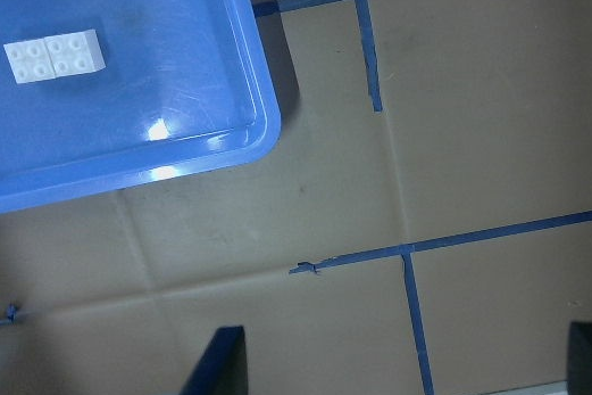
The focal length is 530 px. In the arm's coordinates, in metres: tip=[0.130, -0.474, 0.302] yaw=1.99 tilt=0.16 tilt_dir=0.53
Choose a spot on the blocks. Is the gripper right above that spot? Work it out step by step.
Blocks: pixel (53, 57)
Where the gripper would land: (372, 117)
Gap right in the image ≈ -0.250 m
Gap up in the image ≈ 0.060 m
Image right, in the arm's axes = (cos(yaw), sin(yaw)) = (cos(1.99), sin(1.99)) = (-0.407, 0.913)
Image up, in the arm's axes = (-sin(yaw), cos(yaw)) = (-0.913, -0.407)
Move = gap right × image right + gap up × image up = -0.250 × (-0.407, 0.913) + 0.060 × (-0.913, -0.407) = (0.047, -0.253) m
Target = tip + move = (0.130, -0.474) + (0.047, -0.253) = (0.177, -0.727) m
Distance to move = √(0.047² + (-0.253)²) = 0.257 m
Lined up (within 0.02 m)? 0.257 ≥ 0.02, so no
